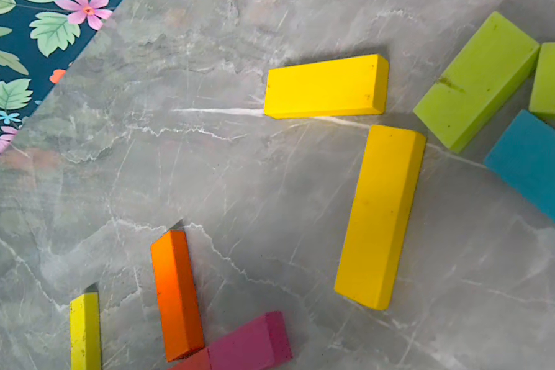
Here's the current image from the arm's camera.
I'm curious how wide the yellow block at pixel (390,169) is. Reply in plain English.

The width of the yellow block at pixel (390,169) is 1.2 in.

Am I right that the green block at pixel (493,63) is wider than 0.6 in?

Yes

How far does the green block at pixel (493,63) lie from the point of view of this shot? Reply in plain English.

The z-distance from the camera to the green block at pixel (493,63) is 7.8 in.

